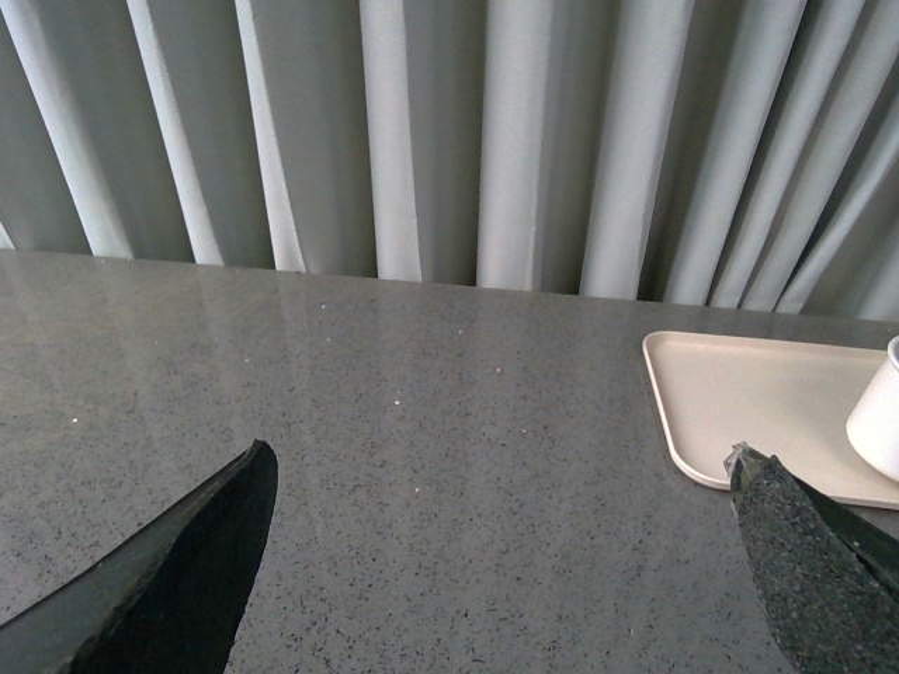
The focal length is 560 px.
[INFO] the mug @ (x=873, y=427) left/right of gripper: Right.
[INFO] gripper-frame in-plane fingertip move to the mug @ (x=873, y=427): 30.0 centimeters to the right, then 18.3 centimeters down.
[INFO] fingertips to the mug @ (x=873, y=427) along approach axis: 24.1 centimeters.
